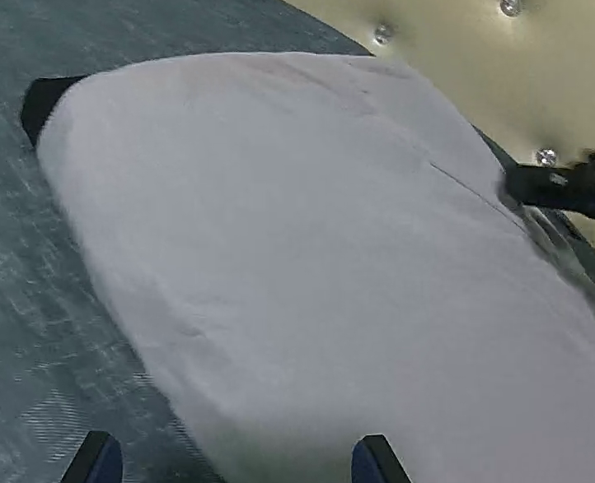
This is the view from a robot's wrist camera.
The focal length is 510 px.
What's the additional depth of pixel (342, 160) compared with pixel (457, 391)? Answer in inches.
Answer:
3.1
Say the depth of pixel (423, 436). Answer in inches.
Answer:
6.9
What's the camera's distance to pixel (533, 217)? Answer in inches.
Answer:
11.5
